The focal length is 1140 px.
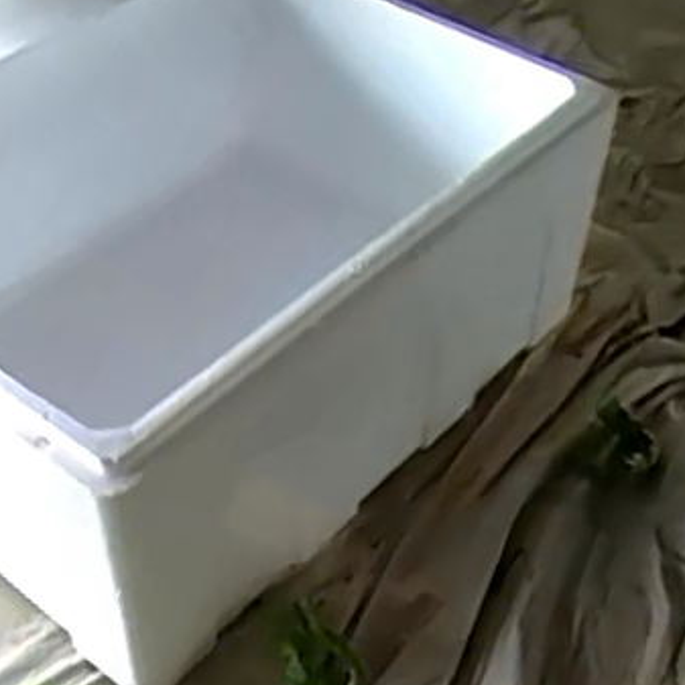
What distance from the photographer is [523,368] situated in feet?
3.450

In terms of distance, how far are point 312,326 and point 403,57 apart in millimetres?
441

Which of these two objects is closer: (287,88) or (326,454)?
(326,454)

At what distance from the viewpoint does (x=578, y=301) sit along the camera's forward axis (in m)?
1.166

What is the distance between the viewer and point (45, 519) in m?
0.706

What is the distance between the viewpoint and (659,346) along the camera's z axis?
108.6cm

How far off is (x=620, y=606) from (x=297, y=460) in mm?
277

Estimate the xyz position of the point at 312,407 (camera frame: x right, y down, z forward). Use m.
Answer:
(-0.021, 0.046, 0.790)

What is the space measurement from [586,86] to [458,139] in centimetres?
20.9

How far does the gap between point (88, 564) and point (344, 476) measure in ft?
0.767

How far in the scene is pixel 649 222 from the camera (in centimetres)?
123.5

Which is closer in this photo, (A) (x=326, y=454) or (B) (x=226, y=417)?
(B) (x=226, y=417)

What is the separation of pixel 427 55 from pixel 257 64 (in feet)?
0.608

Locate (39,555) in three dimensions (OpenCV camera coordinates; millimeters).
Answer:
(-208, 147, 770)

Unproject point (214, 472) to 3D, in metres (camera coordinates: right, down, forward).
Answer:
(-0.083, 0.084, 0.727)

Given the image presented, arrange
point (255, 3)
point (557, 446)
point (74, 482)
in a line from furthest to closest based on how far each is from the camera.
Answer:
point (255, 3) → point (557, 446) → point (74, 482)

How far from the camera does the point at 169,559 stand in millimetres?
756

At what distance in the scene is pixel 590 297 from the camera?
1.160m

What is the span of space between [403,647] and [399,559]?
3.32 inches

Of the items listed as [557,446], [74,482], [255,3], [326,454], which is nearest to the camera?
[74,482]

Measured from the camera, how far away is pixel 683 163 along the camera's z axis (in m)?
1.350

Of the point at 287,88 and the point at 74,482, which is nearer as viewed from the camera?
the point at 74,482

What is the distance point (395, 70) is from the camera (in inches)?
42.76
